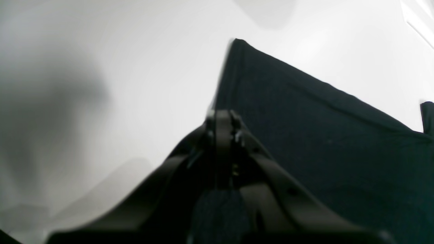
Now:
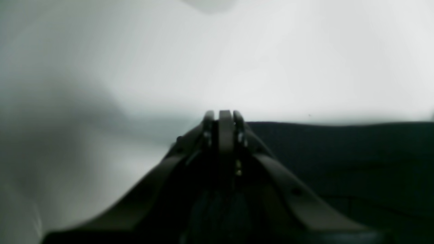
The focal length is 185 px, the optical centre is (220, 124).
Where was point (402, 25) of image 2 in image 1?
[416, 84]
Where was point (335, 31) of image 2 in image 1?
[362, 72]
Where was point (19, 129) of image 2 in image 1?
[71, 74]
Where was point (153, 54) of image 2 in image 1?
[207, 45]
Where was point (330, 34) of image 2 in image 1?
[357, 73]
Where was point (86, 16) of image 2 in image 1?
out of view
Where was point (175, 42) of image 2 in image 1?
[227, 41]
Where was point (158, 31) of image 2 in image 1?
[215, 28]
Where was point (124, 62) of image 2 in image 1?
[180, 44]
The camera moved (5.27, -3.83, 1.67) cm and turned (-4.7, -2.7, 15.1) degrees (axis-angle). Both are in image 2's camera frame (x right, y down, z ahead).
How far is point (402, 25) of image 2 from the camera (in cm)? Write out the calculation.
In image 1: (416, 84)
Lens distortion: too large to triangulate
Depth ≈ 32.5 cm
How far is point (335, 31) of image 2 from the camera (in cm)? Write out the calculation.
In image 1: (362, 72)
Lens distortion: small
Without the rotation = (362, 72) rotated by (4.7, 2.7, -15.1) degrees = (360, 14)
Shift in x = 360 - 335 = 25 px
Pixels from centre = 360 - 220 = 140 px
Depth = (focal length · move right - pixels from centre · move ahead) / shift = (185 · 5.27 - 140 · 1.67) / 25 = (974.95 - 233.8) / 25 = 741.15 / 25 = 29.6 cm
